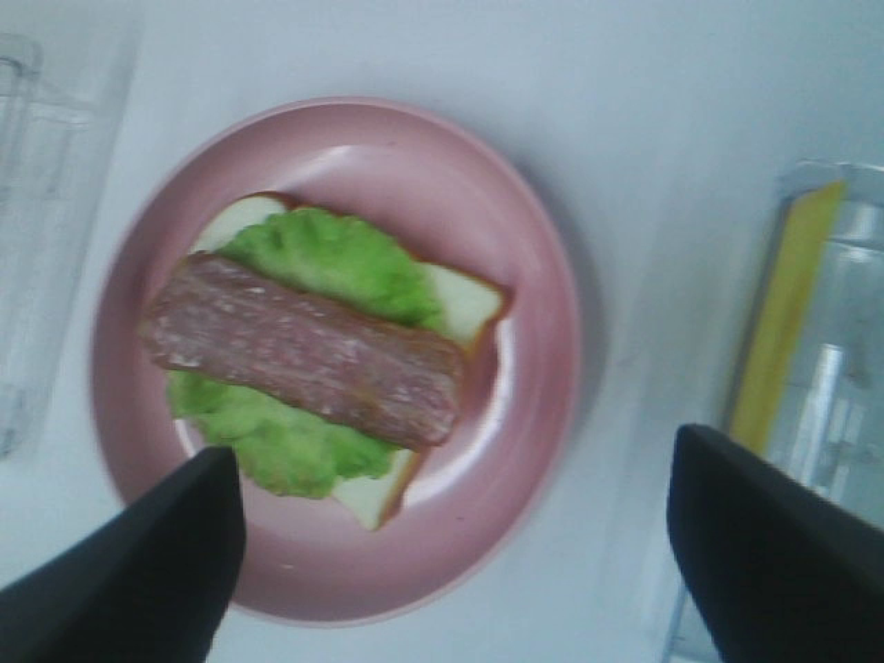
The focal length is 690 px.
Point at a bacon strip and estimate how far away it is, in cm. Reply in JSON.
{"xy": [297, 346], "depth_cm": 27.8}
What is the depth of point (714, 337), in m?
0.280
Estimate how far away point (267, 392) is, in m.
0.281
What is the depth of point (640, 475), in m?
0.282
